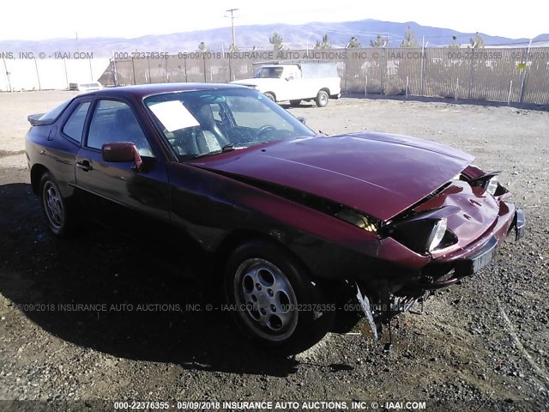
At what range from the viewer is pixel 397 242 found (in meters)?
2.44

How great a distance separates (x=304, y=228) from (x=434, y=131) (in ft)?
35.0

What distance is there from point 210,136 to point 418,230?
5.97ft

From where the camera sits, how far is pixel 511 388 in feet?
8.36

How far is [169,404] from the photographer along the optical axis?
8.18 feet

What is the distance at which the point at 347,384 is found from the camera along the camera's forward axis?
261cm

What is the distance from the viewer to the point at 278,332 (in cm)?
284

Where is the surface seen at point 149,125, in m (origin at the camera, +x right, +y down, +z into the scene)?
(-0.94, -0.60, 3.45)

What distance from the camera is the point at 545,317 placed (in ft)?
10.6

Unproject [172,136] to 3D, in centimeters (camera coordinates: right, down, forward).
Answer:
(-76, -52, 343)

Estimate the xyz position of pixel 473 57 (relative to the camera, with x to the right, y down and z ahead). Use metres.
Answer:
(9.50, -7.05, 21.78)

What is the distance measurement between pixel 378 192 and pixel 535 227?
313 cm

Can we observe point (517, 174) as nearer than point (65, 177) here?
No

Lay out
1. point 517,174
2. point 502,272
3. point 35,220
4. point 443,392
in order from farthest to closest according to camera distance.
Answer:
point 517,174 > point 35,220 > point 502,272 > point 443,392

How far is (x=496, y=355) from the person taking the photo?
284cm

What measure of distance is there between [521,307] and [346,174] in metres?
1.73

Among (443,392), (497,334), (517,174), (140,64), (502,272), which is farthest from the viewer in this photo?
(140,64)

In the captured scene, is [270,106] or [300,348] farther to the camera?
[270,106]

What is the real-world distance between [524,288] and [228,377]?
2460mm

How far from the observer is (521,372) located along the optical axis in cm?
267

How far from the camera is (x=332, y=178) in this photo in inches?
111

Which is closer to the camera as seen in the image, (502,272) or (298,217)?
(298,217)

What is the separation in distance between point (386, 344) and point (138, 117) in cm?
244
